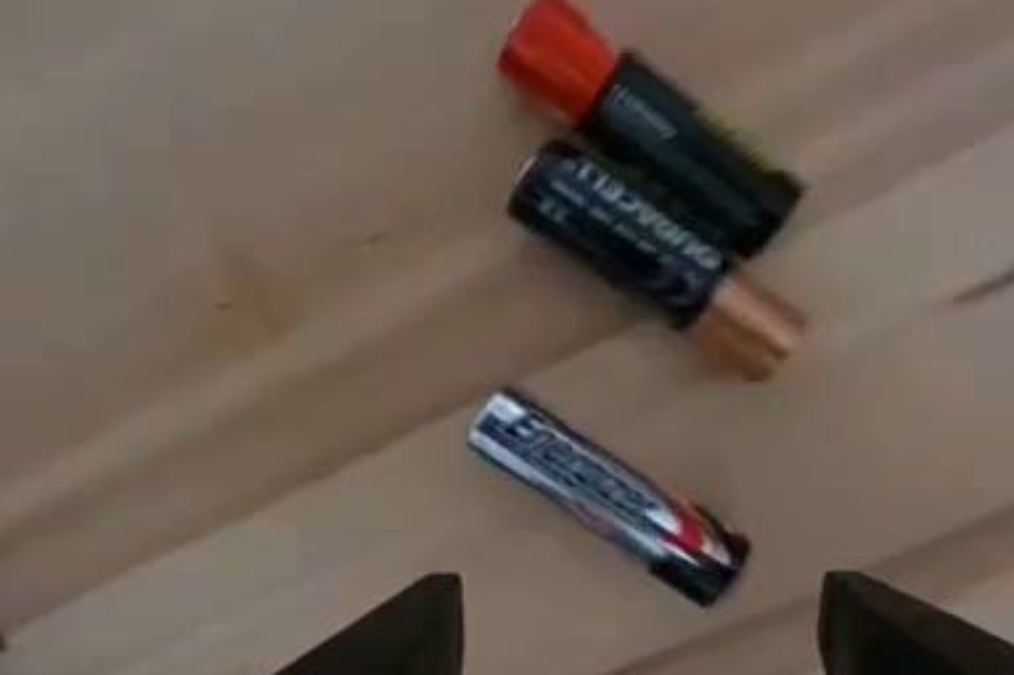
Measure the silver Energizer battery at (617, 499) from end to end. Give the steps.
True span ≈ 4.9 cm
Endpoints: (483, 407), (732, 578)
Apparent span = √((732 - 483)² + (578 - 407)²) = 302 px
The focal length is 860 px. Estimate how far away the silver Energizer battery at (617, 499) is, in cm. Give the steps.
Distance = focal length · true span / apparent span = 860 · 4.9 / 302 = 14.0 cm
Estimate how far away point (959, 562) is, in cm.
14.9
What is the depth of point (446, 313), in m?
0.140
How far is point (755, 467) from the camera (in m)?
0.146
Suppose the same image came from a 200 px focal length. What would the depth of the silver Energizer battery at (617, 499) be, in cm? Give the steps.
Distance = focal length · true span / apparent span = 200 · 4.9 / 302 = 3.2 cm
